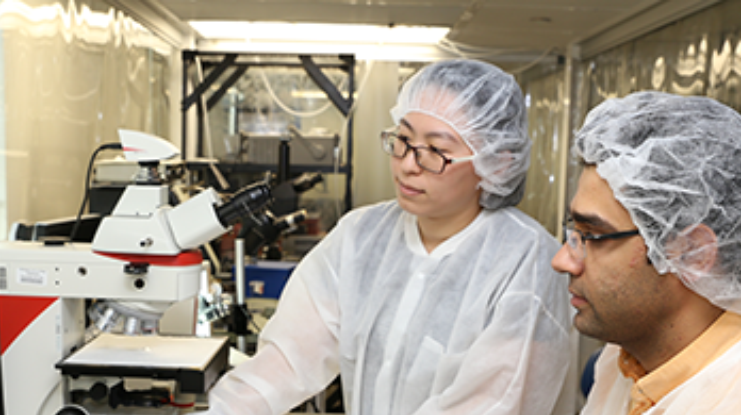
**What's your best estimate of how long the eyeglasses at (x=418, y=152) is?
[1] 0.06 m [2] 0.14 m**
[2]

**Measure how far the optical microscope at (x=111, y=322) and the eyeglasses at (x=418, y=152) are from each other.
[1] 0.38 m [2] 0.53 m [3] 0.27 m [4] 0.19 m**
[2]

